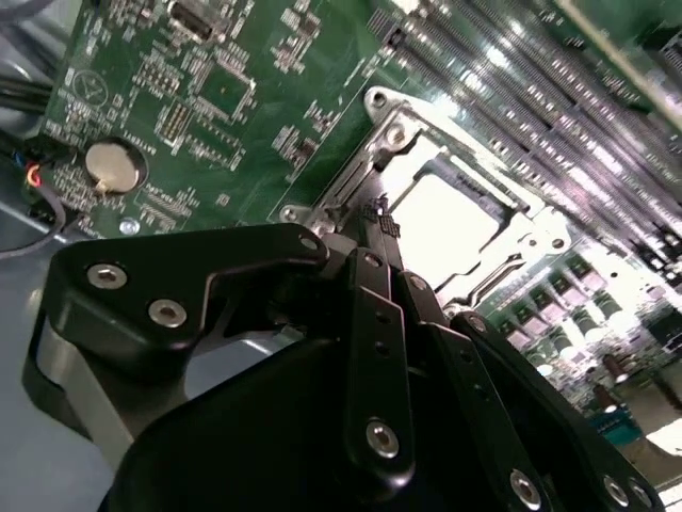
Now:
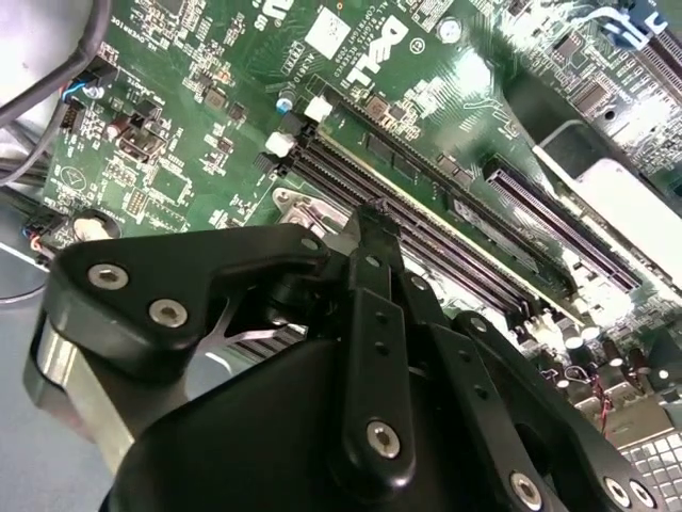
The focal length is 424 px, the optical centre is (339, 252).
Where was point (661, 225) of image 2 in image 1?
out of view
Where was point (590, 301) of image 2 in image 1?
out of view
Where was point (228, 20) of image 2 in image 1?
out of view
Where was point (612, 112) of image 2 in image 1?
out of view
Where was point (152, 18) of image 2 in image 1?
out of view
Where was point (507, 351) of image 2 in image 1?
on the gripper
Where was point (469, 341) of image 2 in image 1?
on the gripper
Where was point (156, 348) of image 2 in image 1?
on the gripper
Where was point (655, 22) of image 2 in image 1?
out of view
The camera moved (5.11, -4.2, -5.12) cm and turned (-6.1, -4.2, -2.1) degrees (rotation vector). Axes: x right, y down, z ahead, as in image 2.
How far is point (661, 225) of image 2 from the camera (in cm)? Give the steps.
Match in image 1: out of view, so can't triangulate
Estimated depth ≈ 9.9 cm
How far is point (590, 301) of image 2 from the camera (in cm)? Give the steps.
Match in image 1: out of view, so can't triangulate
Estimated depth ≈ 20.4 cm
